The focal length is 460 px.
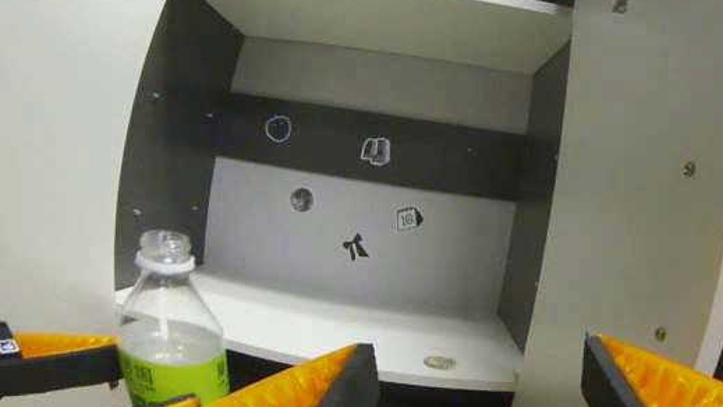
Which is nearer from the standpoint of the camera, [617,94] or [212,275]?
[617,94]

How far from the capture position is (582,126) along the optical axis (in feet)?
1.107

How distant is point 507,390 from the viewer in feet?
1.357

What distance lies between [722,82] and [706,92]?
14 mm

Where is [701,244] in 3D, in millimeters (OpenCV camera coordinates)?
(154, 28, 161)

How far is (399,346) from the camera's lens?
0.492m

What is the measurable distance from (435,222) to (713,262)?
19.16 inches

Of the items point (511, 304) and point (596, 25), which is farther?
point (511, 304)

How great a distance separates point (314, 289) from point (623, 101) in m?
0.530

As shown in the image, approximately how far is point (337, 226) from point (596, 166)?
0.418m

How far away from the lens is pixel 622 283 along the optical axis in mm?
237

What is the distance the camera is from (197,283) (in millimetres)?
595

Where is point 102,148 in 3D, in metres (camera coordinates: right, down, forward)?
(-0.276, -0.052, 0.405)

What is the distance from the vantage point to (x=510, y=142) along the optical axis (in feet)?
2.003

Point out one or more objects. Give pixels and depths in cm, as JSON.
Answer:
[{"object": "bottle", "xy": [169, 331], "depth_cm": 26.6}]

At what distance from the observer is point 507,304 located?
0.576 m

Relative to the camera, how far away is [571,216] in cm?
34.1

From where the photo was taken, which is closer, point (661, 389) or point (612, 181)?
point (661, 389)
